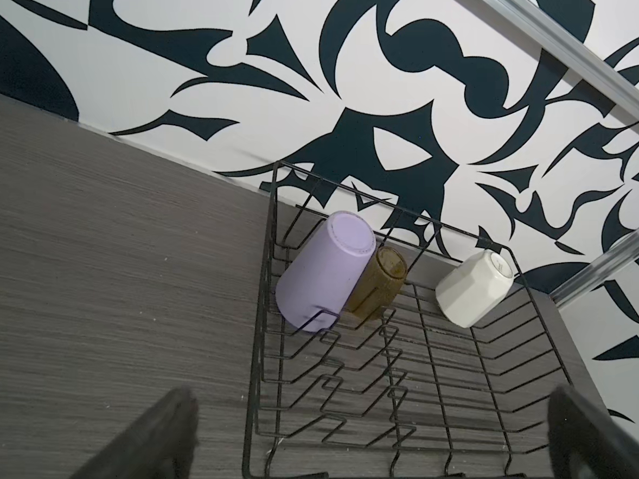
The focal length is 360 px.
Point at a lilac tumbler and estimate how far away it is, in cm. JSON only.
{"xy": [317, 282], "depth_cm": 40.1}
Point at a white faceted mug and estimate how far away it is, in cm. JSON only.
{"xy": [472, 289], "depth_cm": 56.5}
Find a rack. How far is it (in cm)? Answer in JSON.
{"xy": [396, 398], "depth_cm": 47.6}
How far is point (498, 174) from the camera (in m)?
0.679
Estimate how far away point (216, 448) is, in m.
0.344
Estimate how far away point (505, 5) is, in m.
0.454
